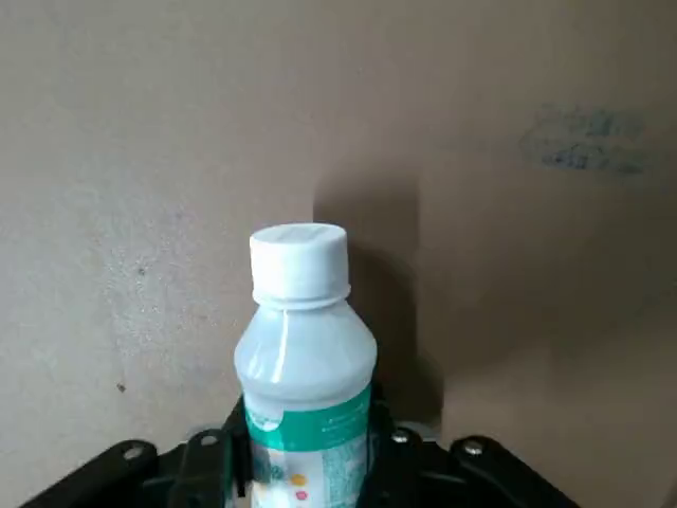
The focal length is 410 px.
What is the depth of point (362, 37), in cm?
12.7
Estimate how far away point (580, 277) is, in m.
0.14
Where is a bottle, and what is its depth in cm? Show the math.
Position in the image: (307, 349)
Endpoints: (235, 365), (373, 365)
Size in pixels = 373 − 235 = 138 px
Real size ≈ 4.1 cm
Depth = focal length × real size ÷ size in pixels = 410 × 4.1 ÷ 138 = 12.2 cm
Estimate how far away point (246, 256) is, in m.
0.15
